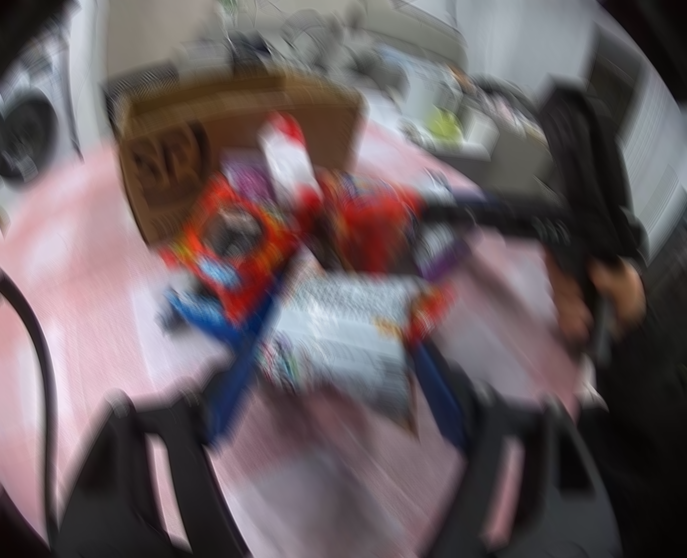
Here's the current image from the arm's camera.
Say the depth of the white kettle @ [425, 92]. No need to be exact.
roughly 101cm
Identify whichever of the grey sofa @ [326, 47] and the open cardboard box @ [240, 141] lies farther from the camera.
the grey sofa
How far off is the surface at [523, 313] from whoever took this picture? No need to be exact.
roughly 26cm
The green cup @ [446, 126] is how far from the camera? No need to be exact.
roughly 97cm
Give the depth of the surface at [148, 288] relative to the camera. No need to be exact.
roughly 21cm
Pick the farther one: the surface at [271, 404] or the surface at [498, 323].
the surface at [498, 323]
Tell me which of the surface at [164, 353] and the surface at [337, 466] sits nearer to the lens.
the surface at [337, 466]
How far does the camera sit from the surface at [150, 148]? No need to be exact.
roughly 16cm
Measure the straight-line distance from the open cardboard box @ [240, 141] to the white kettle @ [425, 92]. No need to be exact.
roughly 120cm
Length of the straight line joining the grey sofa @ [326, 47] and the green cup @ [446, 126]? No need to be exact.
roughly 162cm
